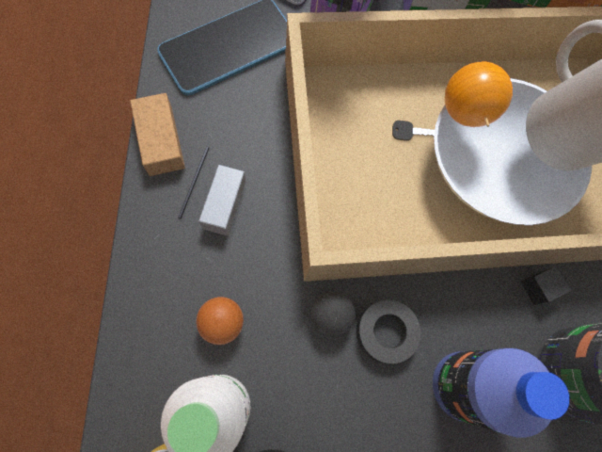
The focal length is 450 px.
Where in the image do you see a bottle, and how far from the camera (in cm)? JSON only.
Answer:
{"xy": [205, 419], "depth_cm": 27.7}

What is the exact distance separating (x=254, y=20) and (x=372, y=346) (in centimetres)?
39.0

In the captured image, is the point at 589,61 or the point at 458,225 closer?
the point at 458,225

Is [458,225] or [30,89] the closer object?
[458,225]

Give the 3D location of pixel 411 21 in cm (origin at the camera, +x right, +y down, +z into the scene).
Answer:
(11.4, -21.1, 46.6)

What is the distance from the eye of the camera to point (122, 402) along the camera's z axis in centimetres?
41.1

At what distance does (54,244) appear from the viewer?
2.757ft

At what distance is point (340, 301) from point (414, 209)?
140 mm

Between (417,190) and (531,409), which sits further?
(417,190)

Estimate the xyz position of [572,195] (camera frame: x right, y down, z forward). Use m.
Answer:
(0.271, -0.031, 0.451)

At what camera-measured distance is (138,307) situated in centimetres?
43.6

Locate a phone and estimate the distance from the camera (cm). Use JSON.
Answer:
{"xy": [225, 46], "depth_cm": 51.9}

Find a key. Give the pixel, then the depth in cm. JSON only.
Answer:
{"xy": [408, 131], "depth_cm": 50.5}

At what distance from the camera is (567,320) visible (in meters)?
0.46

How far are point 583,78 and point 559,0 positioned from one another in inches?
9.81

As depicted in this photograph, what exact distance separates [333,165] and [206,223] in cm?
15.1

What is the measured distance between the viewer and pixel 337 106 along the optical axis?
1.678ft

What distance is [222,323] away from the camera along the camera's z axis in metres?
0.40

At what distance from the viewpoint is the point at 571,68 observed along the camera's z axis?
54.8cm

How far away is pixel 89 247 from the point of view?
100.2 centimetres
